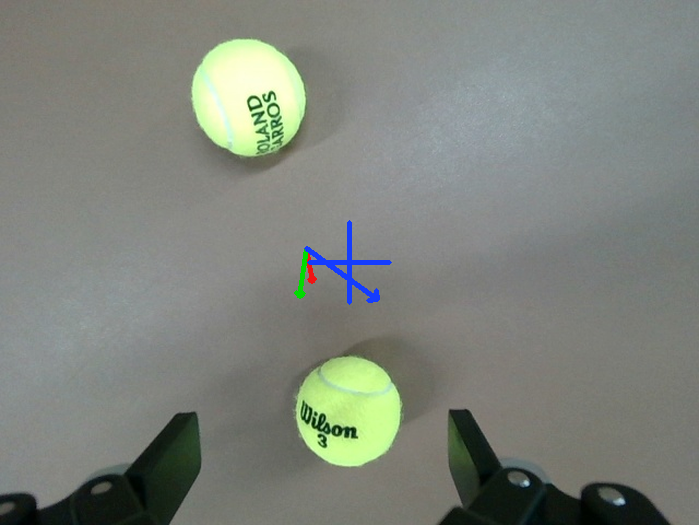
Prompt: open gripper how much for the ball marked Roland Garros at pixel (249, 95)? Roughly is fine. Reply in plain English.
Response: To fit around the ball marked Roland Garros at pixel (249, 95), the fingers should spread 66 mm.

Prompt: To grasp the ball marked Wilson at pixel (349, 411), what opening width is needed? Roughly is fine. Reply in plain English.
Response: The ball marked Wilson at pixel (349, 411) is approximately 65 mm in width.

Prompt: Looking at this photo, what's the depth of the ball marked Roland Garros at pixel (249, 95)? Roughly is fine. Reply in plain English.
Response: In this image, the depth of the ball marked Roland Garros at pixel (249, 95) is roughly 232 mm.

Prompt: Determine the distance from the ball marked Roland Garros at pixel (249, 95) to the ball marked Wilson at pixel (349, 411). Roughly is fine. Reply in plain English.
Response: distance from the ball marked Roland Garros at pixel (249, 95) to the ball marked Wilson at pixel (349, 411) is roughly 188 mm

